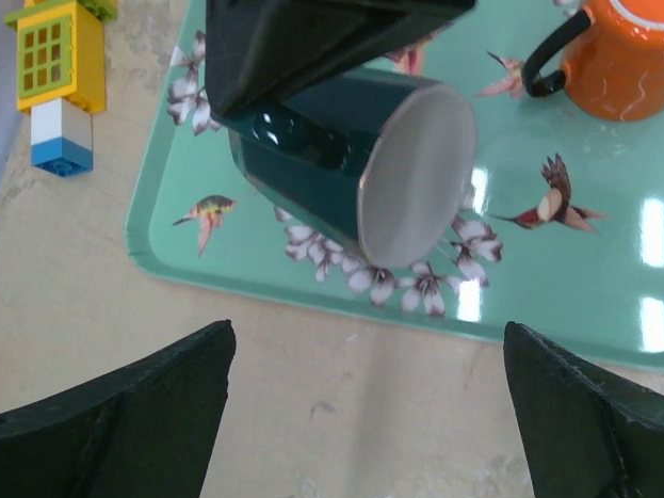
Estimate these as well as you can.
Which way in the frame, right or left, does the black handle seen at <540, 85> need to be nudged to align with the gripper?
Answer:
left
Give the sideways direction in the photo in which the orange mug seen at <638, 43> must be moved to align with the gripper.
Answer:
left
